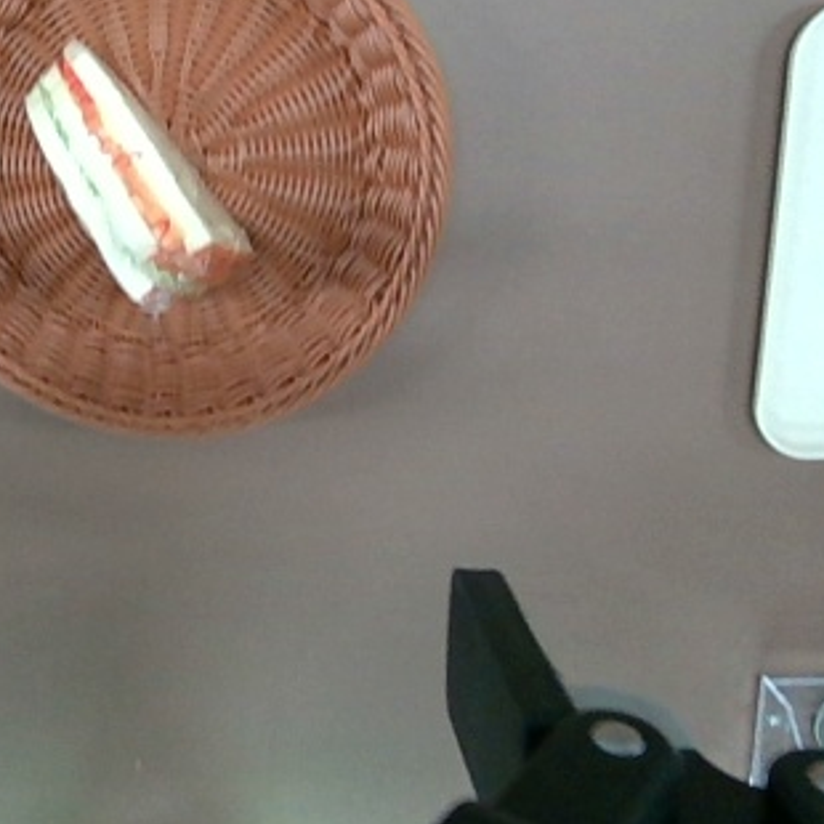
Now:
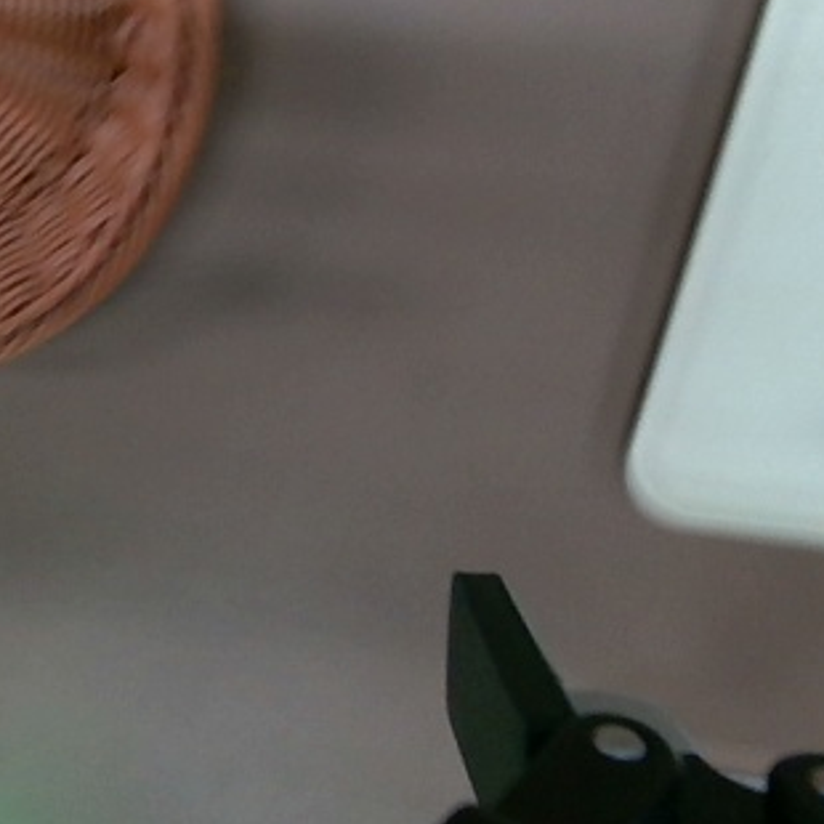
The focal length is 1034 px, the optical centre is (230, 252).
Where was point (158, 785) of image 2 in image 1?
[426, 766]
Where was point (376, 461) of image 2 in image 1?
[570, 450]
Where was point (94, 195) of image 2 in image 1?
[364, 271]
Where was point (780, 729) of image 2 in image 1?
out of view
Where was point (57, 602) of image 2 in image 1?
[336, 609]
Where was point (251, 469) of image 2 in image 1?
[478, 472]
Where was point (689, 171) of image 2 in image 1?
[758, 201]
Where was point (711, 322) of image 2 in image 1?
[794, 306]
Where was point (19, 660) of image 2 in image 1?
[308, 667]
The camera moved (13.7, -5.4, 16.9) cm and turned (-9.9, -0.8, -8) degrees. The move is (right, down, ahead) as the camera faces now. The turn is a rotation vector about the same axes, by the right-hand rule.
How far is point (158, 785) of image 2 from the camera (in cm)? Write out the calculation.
In image 1: (426, 766)
Lens distortion: small
With the camera's turn undone = (426, 766) rotated by (9.9, 0.8, 8) degrees = (370, 581)
Parallax in x = 370 - 158 = 212 px
Pixels from centre = 370 - 230 = 140 px
Depth = (focal length * move right - pixels from centre * move ahead) / parallax = (1034 * 13.7 - 140 * 16.9) / 212 = (14165.8 - 2366) / 212 = 11799.8 / 212 = 55.7 cm
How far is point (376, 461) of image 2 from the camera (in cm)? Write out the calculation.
In image 1: (570, 450)
Lens distortion: small
With the camera's turn undone = (570, 450) rotated by (9.9, 0.8, 8) degrees = (560, 315)
Parallax in x = 560 - 376 = 184 px
Pixels from centre = 560 - 230 = 330 px
Depth = (focal length * move right - pixels from centre * move ahead) / parallax = (1034 * 13.7 - 330 * 16.9) / 184 = (14165.8 - 5577) / 184 = 8588.8 / 184 = 46.7 cm
